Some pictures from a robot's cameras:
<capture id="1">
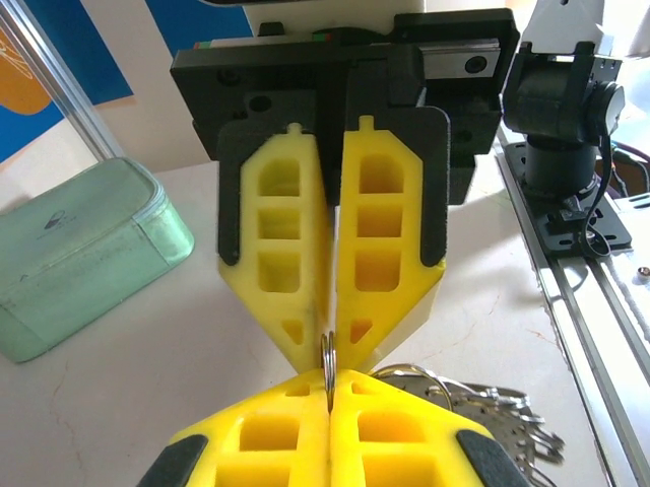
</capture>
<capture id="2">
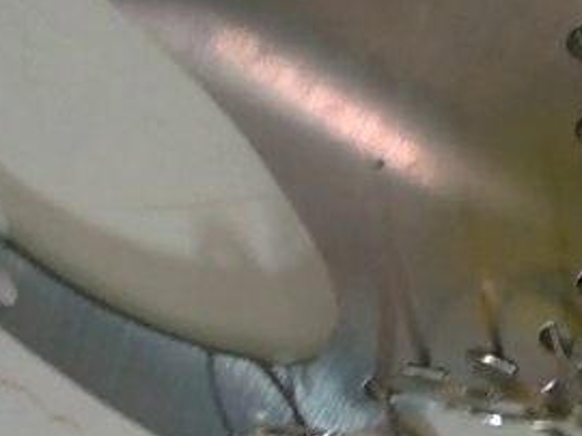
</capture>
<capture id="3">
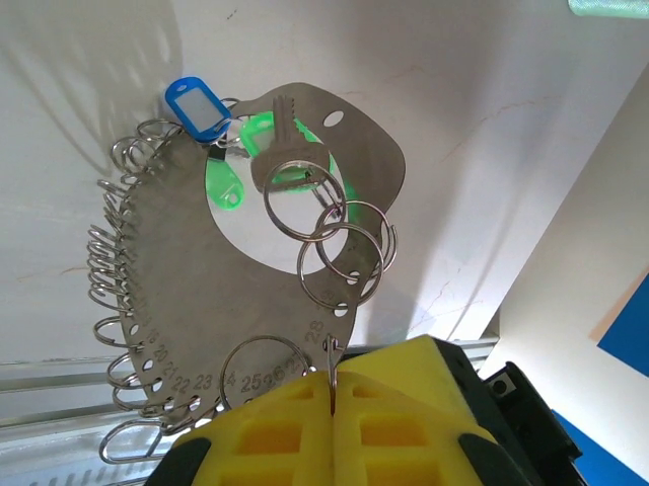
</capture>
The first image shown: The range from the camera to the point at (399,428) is 7.3 centimetres.
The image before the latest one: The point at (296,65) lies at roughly 11.2 centimetres from the camera.
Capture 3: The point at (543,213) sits 56.3 centimetres from the camera.
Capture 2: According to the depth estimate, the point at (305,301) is 12.5 centimetres from the camera.
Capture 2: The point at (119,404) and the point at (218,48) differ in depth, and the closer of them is the point at (218,48).
